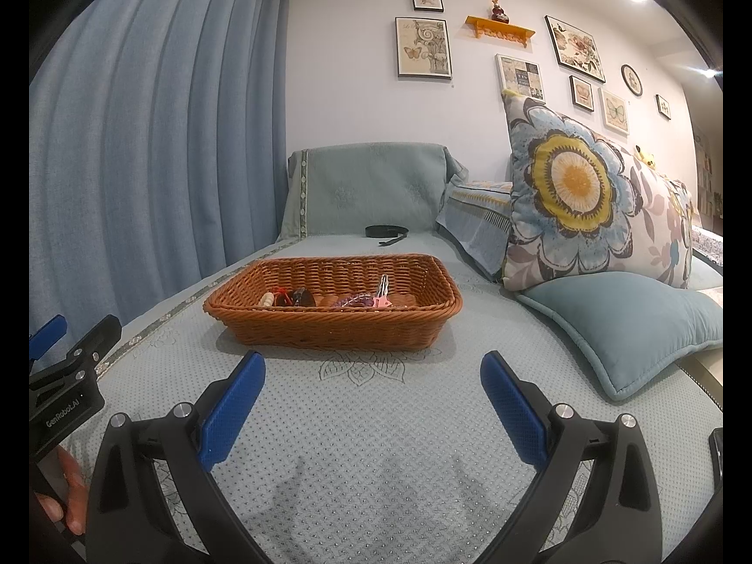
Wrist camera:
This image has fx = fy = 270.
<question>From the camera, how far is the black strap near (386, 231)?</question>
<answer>It's 110.4 centimeters away.</answer>
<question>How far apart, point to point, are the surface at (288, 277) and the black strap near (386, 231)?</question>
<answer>roughly 73.7 centimeters</answer>
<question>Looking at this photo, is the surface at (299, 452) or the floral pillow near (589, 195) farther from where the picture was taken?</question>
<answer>Farther: the floral pillow near (589, 195)</answer>
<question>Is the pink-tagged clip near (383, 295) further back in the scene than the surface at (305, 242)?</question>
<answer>Nope.</answer>
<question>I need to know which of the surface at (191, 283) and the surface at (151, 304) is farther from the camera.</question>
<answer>My answer is the surface at (191, 283).</answer>
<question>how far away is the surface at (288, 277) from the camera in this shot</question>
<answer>Roughly 42.1 centimeters from the viewpoint.</answer>
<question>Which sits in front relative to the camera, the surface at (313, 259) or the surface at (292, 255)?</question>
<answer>the surface at (313, 259)</answer>
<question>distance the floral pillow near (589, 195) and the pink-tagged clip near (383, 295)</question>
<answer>Best guess: 37.6 centimeters.</answer>
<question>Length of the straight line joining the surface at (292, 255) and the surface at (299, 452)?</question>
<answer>Approximately 69.6 centimeters.</answer>
